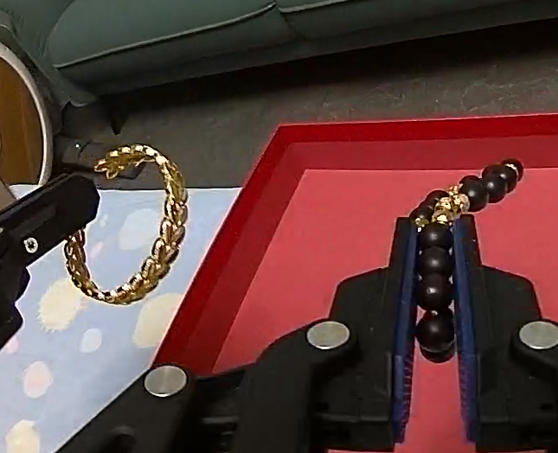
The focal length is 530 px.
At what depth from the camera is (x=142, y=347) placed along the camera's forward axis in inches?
15.50

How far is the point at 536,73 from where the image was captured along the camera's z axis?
35.31 inches

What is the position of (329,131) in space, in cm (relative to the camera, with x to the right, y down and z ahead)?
(3.6, -6.7, 37.5)

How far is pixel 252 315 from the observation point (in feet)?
1.184

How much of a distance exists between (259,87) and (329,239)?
3.354ft

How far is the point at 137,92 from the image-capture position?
5.420 ft

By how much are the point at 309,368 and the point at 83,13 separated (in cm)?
129.1

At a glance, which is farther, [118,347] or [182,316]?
[118,347]

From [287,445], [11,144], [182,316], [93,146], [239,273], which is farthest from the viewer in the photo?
[93,146]

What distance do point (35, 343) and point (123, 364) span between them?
127 mm

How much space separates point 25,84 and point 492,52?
1157mm

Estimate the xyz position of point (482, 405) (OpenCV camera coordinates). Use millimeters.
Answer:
(26, 26, 68)

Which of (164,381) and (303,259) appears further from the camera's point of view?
(303,259)

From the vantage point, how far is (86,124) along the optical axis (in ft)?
5.413

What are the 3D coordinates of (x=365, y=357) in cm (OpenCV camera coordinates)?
(1.2, 2.1, 8.2)

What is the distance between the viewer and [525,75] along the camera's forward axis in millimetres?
908

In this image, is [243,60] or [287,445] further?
[243,60]

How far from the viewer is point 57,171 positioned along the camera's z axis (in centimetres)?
143.9

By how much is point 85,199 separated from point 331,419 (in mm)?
149

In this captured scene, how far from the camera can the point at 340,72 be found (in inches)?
47.39

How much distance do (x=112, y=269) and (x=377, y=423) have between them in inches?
16.87

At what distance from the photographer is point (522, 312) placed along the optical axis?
0.083 m

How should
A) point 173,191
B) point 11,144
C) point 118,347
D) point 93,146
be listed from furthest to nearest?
point 93,146, point 11,144, point 118,347, point 173,191
